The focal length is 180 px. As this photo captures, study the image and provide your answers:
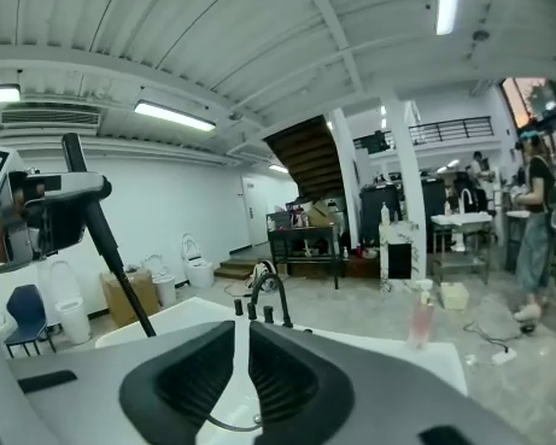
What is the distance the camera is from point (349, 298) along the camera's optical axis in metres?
2.050

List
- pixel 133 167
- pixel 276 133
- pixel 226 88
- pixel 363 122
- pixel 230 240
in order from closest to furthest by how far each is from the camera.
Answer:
pixel 226 88 < pixel 133 167 < pixel 276 133 < pixel 230 240 < pixel 363 122

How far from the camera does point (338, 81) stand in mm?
2277

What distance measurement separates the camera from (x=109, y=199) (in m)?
2.024

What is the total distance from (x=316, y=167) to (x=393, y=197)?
6.709 ft

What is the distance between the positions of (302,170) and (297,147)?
64.7 centimetres

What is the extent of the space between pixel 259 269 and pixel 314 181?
2871 millimetres

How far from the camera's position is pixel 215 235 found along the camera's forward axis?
3816mm

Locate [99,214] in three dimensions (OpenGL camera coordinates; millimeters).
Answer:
(-226, 16, -165)

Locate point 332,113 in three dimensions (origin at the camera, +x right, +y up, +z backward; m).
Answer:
(0.946, 1.789, -2.833)

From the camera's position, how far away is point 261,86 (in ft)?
7.170

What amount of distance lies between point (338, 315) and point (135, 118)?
3656mm

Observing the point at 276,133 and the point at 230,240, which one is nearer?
the point at 276,133

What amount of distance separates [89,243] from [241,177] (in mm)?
3843

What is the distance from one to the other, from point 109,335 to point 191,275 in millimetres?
2439

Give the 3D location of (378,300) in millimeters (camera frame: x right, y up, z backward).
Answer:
(1150, -846, -1873)

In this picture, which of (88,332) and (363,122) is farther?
(363,122)

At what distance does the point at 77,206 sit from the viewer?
14.1 cm

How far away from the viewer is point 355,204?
2934 mm

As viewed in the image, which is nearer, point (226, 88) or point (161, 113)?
point (161, 113)

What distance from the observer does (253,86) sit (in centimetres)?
214.8

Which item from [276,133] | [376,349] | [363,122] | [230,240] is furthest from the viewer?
[363,122]

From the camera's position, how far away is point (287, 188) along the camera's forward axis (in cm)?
706.9
